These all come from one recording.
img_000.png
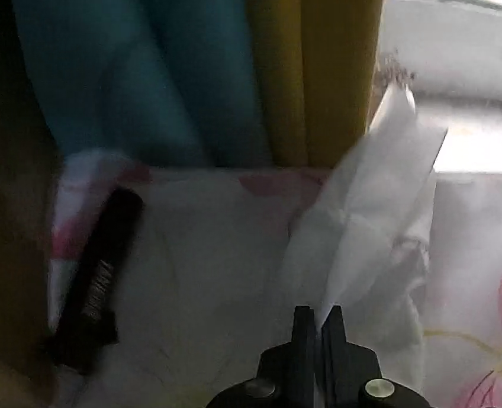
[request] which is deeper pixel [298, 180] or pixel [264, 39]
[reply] pixel [298, 180]
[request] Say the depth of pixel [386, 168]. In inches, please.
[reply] 5.8 inches
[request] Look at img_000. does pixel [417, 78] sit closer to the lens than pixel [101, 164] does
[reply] no
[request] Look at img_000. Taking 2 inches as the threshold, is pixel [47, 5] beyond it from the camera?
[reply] yes
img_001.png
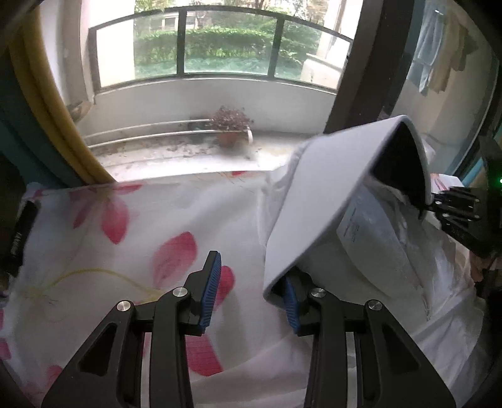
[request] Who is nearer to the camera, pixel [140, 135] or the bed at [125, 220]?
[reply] the bed at [125, 220]
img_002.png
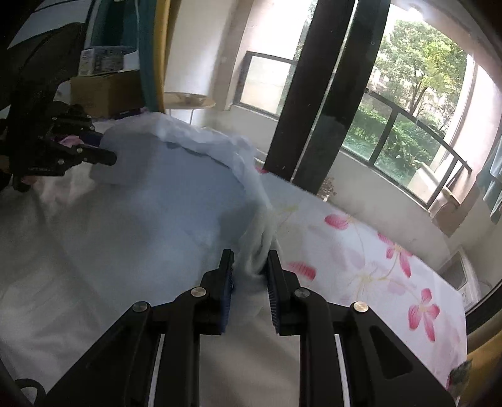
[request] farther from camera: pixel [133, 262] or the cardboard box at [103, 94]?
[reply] the cardboard box at [103, 94]
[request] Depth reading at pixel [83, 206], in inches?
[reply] 6.9 inches
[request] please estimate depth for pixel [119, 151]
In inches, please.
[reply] 6.7 inches
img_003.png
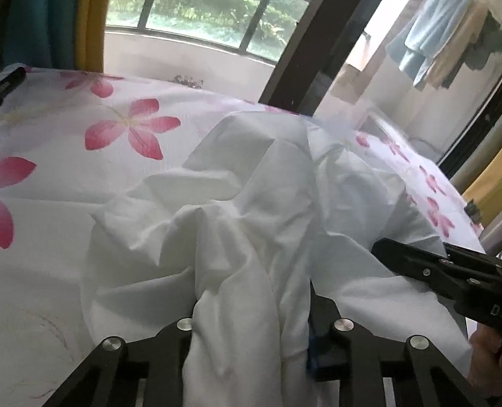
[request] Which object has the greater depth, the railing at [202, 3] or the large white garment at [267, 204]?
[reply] the railing
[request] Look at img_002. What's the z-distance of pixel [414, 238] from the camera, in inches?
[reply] 51.8 inches
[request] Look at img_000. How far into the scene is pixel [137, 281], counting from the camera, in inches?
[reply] 6.0 inches
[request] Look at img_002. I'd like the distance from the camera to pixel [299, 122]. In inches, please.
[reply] 12.7 inches
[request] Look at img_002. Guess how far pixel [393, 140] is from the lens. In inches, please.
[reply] 48.7 inches
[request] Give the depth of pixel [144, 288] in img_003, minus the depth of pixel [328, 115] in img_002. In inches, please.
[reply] -7.4 inches
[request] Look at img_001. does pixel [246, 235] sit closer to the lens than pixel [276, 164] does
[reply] yes
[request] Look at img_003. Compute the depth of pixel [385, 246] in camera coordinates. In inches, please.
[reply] 5.9 inches
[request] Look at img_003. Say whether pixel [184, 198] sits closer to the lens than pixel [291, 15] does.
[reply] yes
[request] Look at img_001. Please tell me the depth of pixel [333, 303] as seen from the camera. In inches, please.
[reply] 2.8 inches
